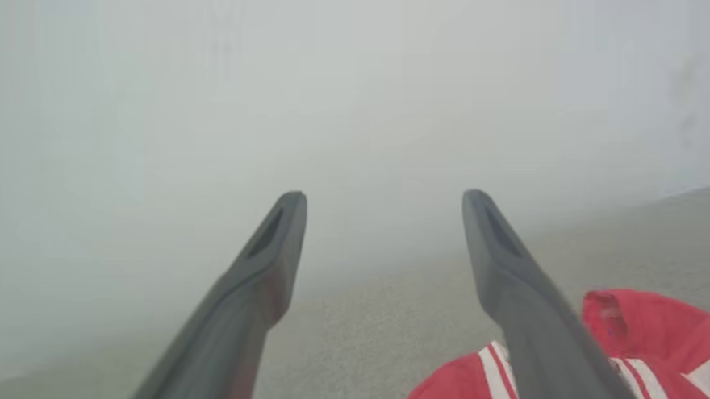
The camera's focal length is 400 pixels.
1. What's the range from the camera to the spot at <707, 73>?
589 millimetres
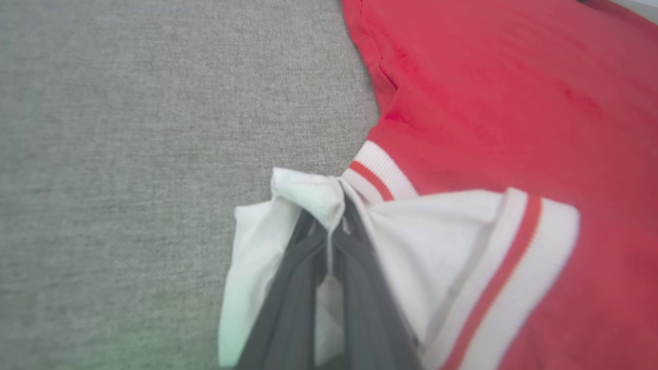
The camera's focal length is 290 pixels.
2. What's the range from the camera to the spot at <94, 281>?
84 millimetres
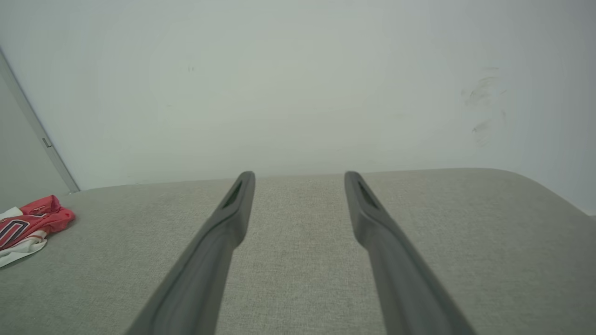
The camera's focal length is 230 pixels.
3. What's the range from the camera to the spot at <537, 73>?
501 millimetres
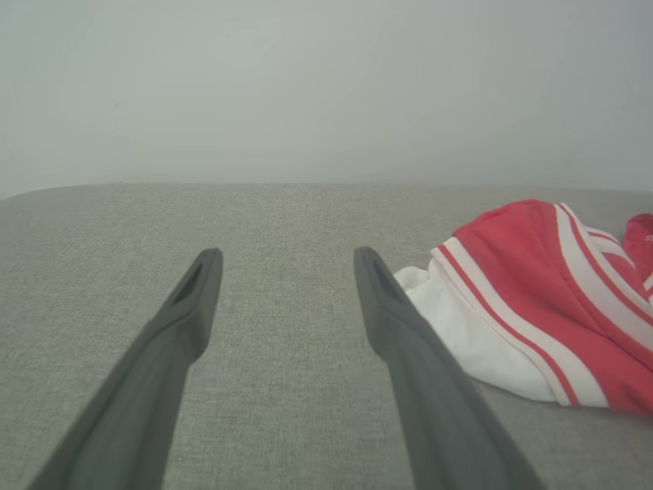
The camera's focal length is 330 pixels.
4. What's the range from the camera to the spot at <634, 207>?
364 millimetres
